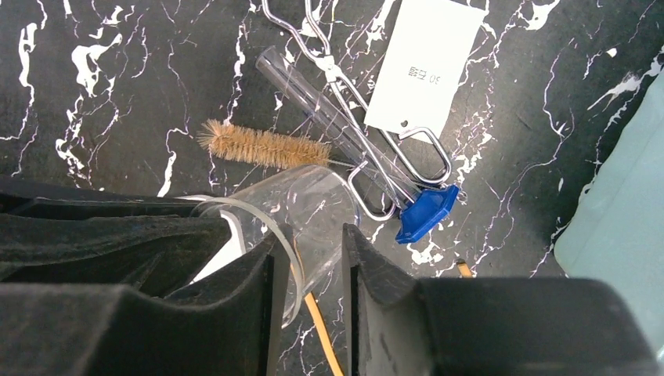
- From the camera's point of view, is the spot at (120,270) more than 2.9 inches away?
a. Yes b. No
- a. Yes
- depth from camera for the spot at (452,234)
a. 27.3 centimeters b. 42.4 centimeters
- a. 27.3 centimeters
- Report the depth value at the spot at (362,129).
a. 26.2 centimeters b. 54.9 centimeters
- a. 26.2 centimeters
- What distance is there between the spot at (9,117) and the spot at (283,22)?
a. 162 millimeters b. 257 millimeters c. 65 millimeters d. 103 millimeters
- b. 257 millimeters
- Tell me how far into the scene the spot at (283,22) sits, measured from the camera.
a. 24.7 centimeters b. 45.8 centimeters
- a. 24.7 centimeters
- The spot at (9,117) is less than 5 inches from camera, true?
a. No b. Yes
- a. No
